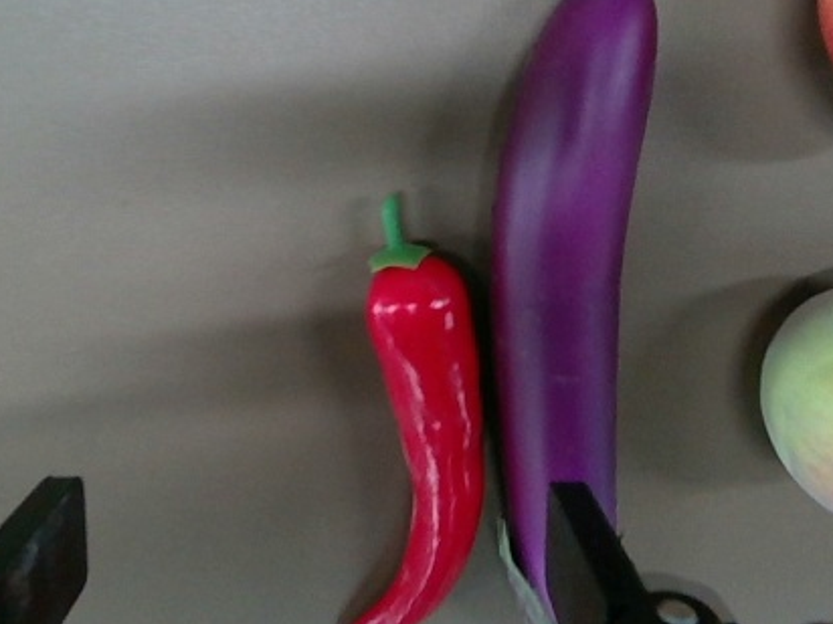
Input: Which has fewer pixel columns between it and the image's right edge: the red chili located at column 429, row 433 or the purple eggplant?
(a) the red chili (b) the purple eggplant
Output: b
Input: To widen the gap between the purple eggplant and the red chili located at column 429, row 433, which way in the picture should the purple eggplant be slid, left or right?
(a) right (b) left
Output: a
